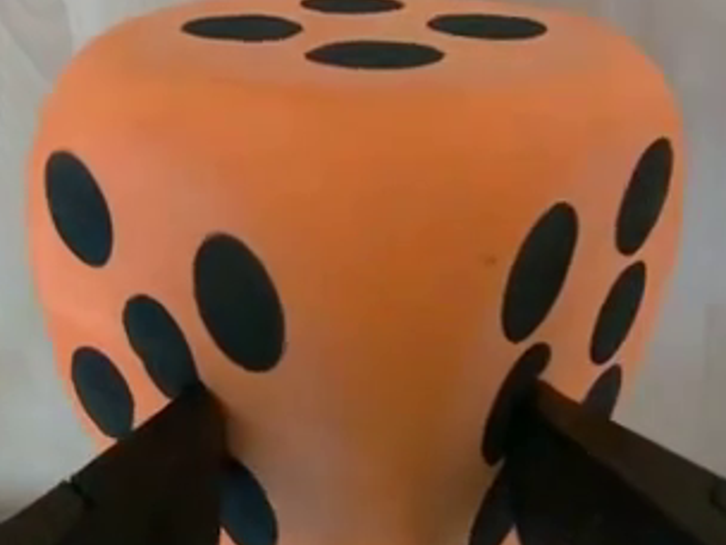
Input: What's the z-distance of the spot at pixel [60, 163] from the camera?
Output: Maybe 4.0 in.
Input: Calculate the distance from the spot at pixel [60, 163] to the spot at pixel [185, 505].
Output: Approximately 2.0 in.
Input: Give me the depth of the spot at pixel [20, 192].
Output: Depth: 7.9 in.
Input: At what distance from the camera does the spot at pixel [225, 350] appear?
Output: I'd say 3.7 in.
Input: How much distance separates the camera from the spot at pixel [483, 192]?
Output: I'd estimate 3.3 in.
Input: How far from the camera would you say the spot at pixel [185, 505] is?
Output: It's 3.0 in away.
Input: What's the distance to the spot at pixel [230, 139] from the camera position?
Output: Roughly 3.4 in from the viewpoint.
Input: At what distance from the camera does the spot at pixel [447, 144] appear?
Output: It's roughly 3.3 in from the lens.
